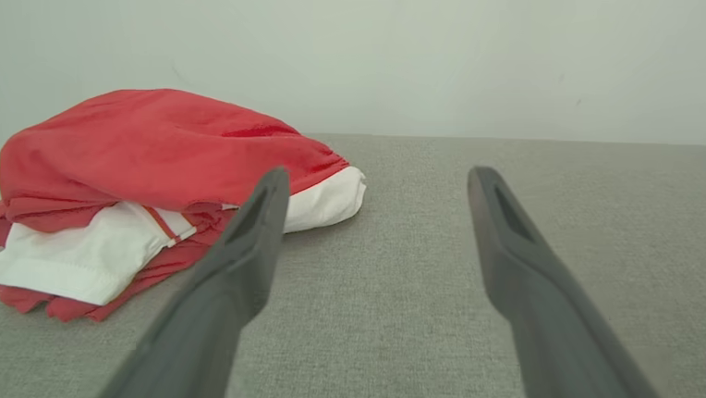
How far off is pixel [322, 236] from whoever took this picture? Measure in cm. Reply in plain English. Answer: Looks like 32.8 cm.
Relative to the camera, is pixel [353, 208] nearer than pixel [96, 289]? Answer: No.
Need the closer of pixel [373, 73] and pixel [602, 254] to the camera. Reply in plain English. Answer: Pixel [602, 254] is closer.
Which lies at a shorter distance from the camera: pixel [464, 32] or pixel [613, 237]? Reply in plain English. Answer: That would be pixel [613, 237].
